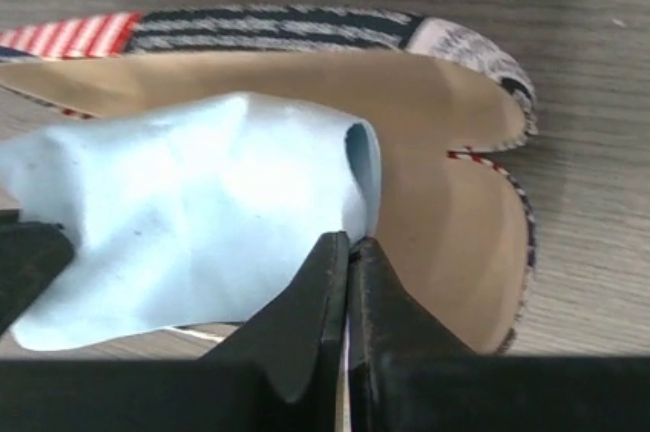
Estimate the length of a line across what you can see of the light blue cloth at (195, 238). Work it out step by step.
Actual size ≈ 5.7 cm
Edges: (174, 107), (209, 321)
Size in the image = √((209 − 174)² + (321 − 107)²) = 217 px
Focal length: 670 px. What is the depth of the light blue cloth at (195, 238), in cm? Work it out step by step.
Distance = focal length × actual size ÷ size in the image = 670 × 5.7 ÷ 217 = 17.6 cm
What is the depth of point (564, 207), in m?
0.18
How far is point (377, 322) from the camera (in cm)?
9.1
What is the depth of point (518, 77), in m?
0.13
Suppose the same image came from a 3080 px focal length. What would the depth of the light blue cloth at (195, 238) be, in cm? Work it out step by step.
Distance = focal length × actual size ÷ size in the image = 3080 × 5.7 ÷ 217 = 80.9 cm
